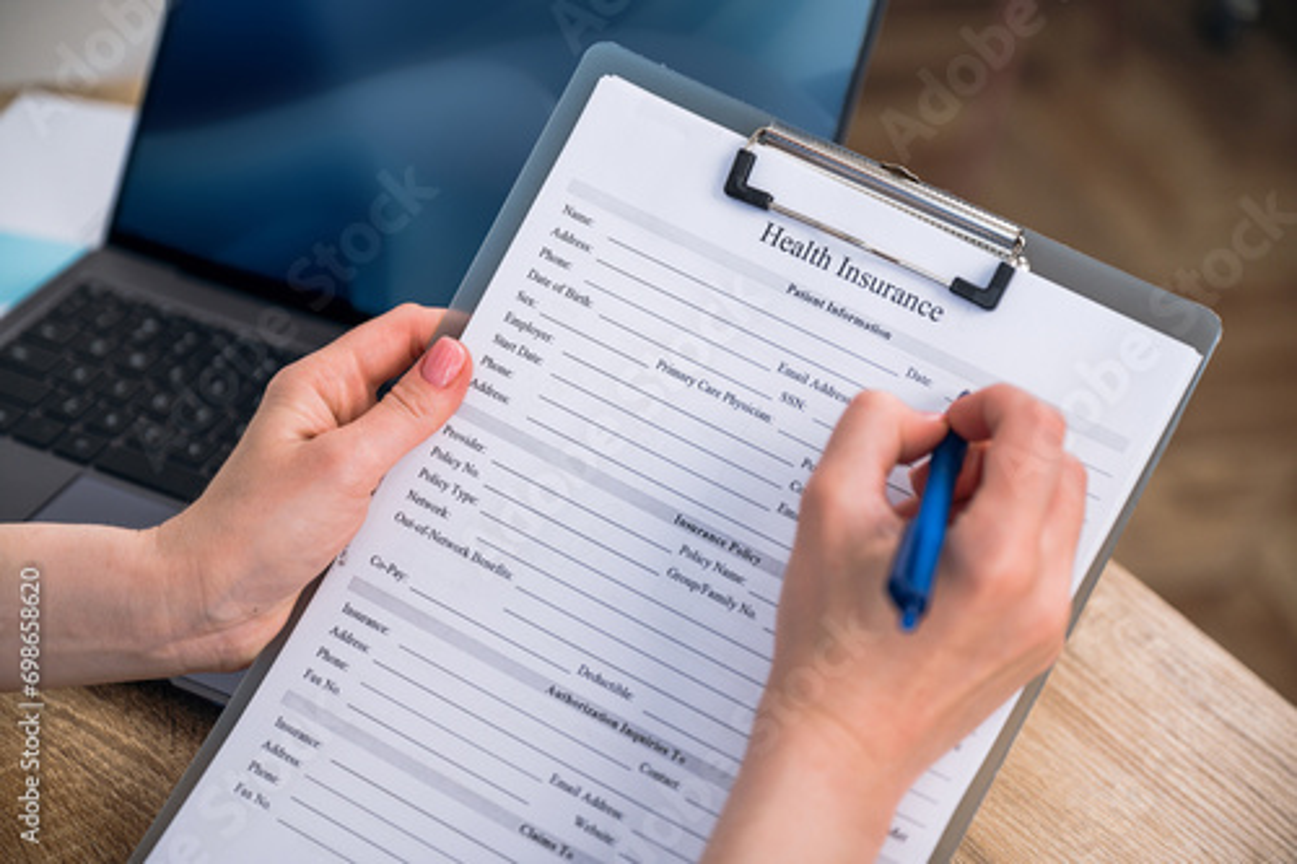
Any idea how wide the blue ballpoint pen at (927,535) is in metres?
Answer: 0.012 metres.
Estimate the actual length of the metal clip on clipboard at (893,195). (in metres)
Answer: 0.103 metres.
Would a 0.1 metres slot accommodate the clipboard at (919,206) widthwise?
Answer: No.
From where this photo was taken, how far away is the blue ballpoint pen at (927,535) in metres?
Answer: 0.484 metres.
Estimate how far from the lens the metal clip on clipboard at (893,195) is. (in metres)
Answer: 0.561 metres.
